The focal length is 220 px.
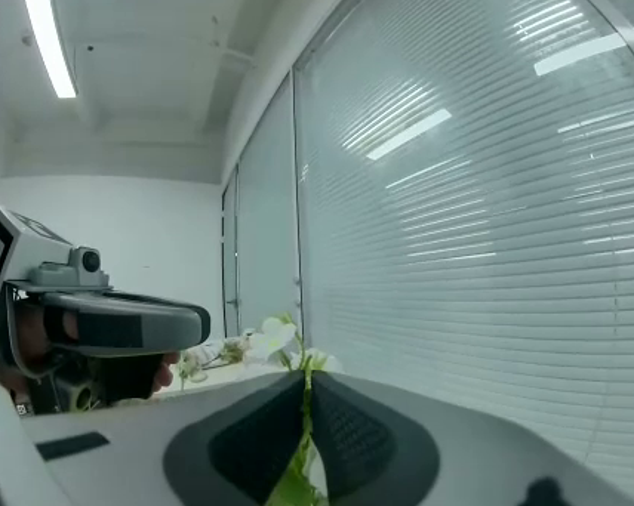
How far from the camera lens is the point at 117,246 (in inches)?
82.61

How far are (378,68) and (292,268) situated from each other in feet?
2.800

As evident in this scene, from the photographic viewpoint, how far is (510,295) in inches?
13.26

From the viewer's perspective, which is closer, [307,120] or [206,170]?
[307,120]

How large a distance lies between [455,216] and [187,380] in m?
1.163

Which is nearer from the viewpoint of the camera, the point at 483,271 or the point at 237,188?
the point at 483,271

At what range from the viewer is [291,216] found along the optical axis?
1054 millimetres

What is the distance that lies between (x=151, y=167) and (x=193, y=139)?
2.319 feet

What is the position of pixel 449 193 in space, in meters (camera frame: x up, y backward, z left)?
(0.134, -0.449, -0.292)

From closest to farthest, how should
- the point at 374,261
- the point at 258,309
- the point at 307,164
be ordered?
the point at 374,261, the point at 307,164, the point at 258,309

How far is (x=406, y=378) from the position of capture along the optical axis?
20.30 inches

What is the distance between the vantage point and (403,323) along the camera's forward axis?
0.540m

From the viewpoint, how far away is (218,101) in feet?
8.111

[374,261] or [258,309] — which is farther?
[258,309]

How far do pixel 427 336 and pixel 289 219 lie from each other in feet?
2.580

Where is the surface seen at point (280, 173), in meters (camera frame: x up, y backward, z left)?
(0.436, -1.179, 0.196)

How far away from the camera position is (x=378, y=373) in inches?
23.48

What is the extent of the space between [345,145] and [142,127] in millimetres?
3286

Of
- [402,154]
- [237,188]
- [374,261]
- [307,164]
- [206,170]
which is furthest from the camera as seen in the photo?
[206,170]

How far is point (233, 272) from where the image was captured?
2050 millimetres

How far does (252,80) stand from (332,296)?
7.131 feet

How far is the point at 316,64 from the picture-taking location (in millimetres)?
926

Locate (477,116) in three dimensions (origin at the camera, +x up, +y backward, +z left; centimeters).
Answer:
(29.2, -37.8, -34.1)
